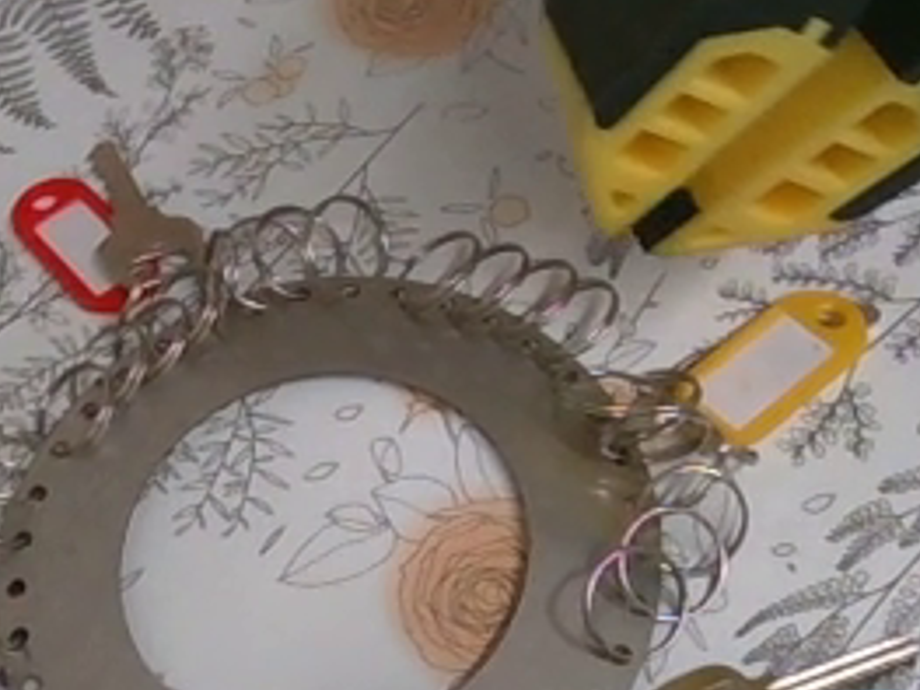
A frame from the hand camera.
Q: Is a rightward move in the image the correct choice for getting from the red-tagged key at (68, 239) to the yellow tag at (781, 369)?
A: yes
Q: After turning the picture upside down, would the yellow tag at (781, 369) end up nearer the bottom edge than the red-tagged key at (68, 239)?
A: no
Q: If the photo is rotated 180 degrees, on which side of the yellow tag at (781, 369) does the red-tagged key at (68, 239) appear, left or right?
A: right
